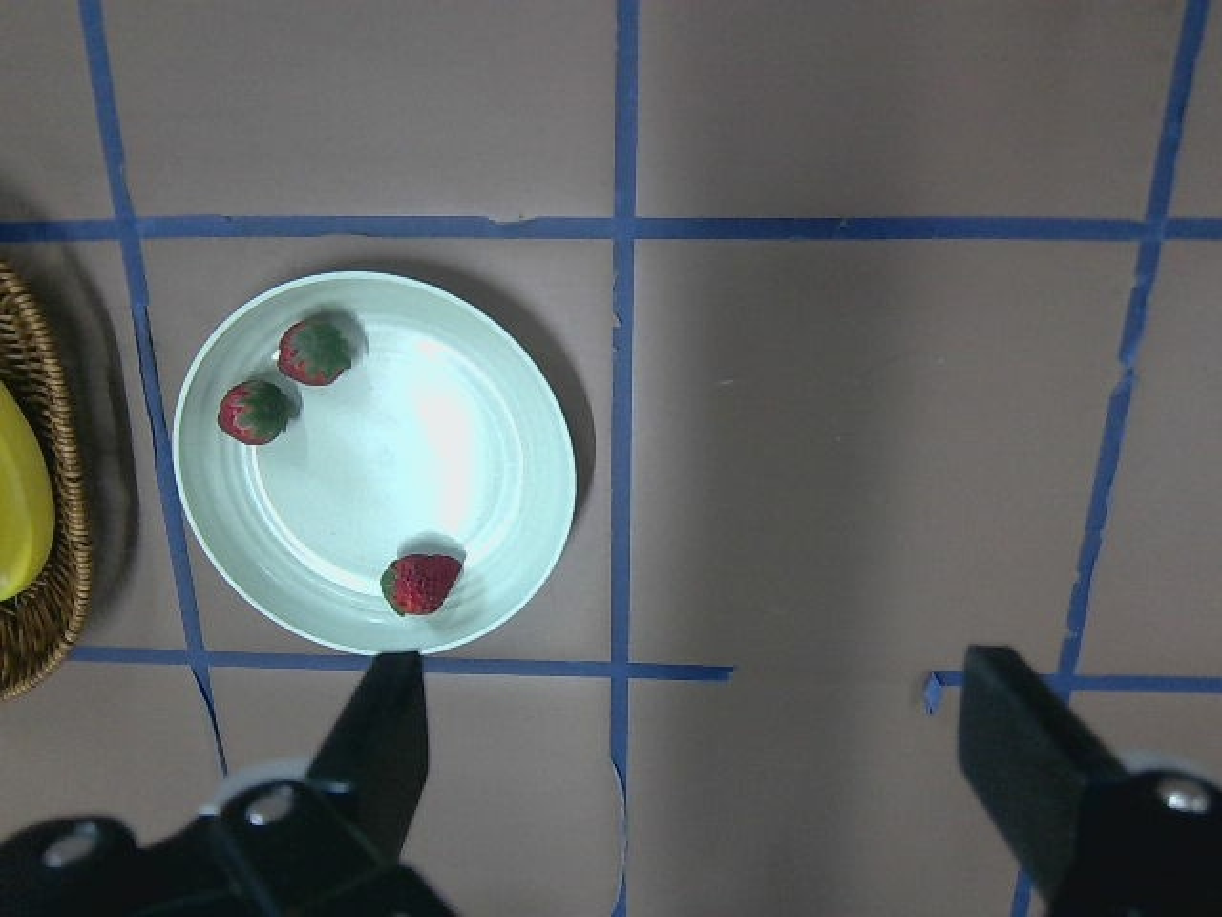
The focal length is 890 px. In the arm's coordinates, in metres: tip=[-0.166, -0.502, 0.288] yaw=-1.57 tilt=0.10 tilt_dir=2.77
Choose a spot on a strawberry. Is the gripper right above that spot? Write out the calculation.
Strawberry: at (417, 581)
Going straight down, the gripper lands at: (683, 363)
Gap right in the image ≈ -0.132 m
Gap up in the image ≈ -0.104 m
Image right, in the arm's axes = (cos(yaw), sin(yaw)) = (cos(-1.57), sin(-1.57)) = (0.001, -1.000)
Image up, in the arm's axes = (-sin(yaw), cos(yaw)) = (1.000, 0.001)
Move = gap right × image right + gap up × image up = -0.132 × (0.001, -1.000) + (-0.104) × (1.000, 0.001) = (-0.104, 0.132) m
Target = tip + move = (-0.166, -0.502) + (-0.104, 0.132) = (-0.270, -0.370) m
Length of the move = √((-0.104)² + 0.132²) = 0.168 m
Lined up (within 0.02 m)? 0.168 ≥ 0.02, so no
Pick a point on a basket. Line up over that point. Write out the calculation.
Basket: at (44, 616)
Going straight down, the gripper lands at: (683, 363)
Gap right in the image ≈ -0.337 m
Gap up in the image ≈ -0.131 m
Image right, in the arm's axes = (cos(yaw), sin(yaw)) = (cos(-1.57), sin(-1.57)) = (0.001, -1.000)
Image up, in the arm's axes = (-sin(yaw), cos(yaw)) = (1.000, 0.001)
Move = gap right × image right + gap up × image up = -0.337 × (0.001, -1.000) + (-0.131) × (1.000, 0.001) = (-0.131, 0.337) m
Target = tip + move = (-0.166, -0.502) + (-0.131, 0.337) = (-0.297, -0.165) m
Length of the move = √((-0.131)² + 0.337²) = 0.362 m
Lined up before moving (within 0.02 m)? 0.362 ≥ 0.02, so no
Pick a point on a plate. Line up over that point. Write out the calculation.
Plate: at (434, 449)
Going straight down, the gripper lands at: (683, 363)
Gap right in the image ≈ -0.124 m
Gap up in the image ≈ -0.042 m
Image right, in the arm's axes = (cos(yaw), sin(yaw)) = (cos(-1.57), sin(-1.57)) = (0.001, -1.000)
Image up, in the arm's axes = (-sin(yaw), cos(yaw)) = (1.000, 0.001)
Move = gap right × image right + gap up × image up = -0.124 × (0.001, -1.000) + (-0.042) × (1.000, 0.001) = (-0.042, 0.124) m
Target = tip + move = (-0.166, -0.502) + (-0.042, 0.124) = (-0.208, -0.378) m
Length of the move = √((-0.042)² + 0.124²) = 0.131 m
Lined up before moving (within 0.02 m)? 0.131 ≥ 0.02, so no
